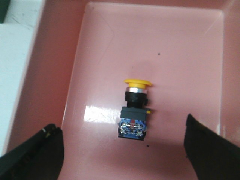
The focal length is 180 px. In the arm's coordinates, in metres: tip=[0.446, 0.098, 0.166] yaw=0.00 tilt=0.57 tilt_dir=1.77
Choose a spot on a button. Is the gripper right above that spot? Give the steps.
Button: at (135, 113)
Where the gripper would land: (134, 129)
Error right in the image ≈ 0.001 m
Error up in the image ≈ 0.019 m
Image right, in the arm's axes = (cos(yaw), sin(yaw)) = (cos(0.00), sin(0.00)) = (1.000, 0.000)
Image up, in the arm's axes = (-sin(yaw), cos(yaw)) = (0.000, 1.000)
Move = error right × image right + error up × image up = 0.001 × (1.000, 0.000) + 0.019 × (0.000, 1.000) = (0.001, 0.019) m
Target = tip + move = (0.446, 0.098) + (0.001, 0.019) = (0.447, 0.117) m
Distance to move = √(0.001² + 0.019²) = 0.019 m
Lined up (within 0.02 m)? 0.019 < 0.02, so yes
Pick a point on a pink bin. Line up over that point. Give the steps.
Pink bin: at (168, 49)
Where the gripper would land: (134, 129)
Error right in the image ≈ 0.051 m
Error up in the image ≈ 0.112 m
Image right, in the arm's axes = (cos(yaw), sin(yaw)) = (cos(0.00), sin(0.00)) = (1.000, 0.000)
Image up, in the arm's axes = (-sin(yaw), cos(yaw)) = (0.000, 1.000)
Move = error right × image right + error up × image up = 0.051 × (1.000, 0.000) + 0.112 × (0.000, 1.000) = (0.051, 0.112) m
Target = tip + move = (0.446, 0.098) + (0.051, 0.112) = (0.497, 0.210) m
Distance to move = √(0.051² + 0.112²) = 0.123 m
Lined up already (within 0.02 m)? 0.123 ≥ 0.02, so no
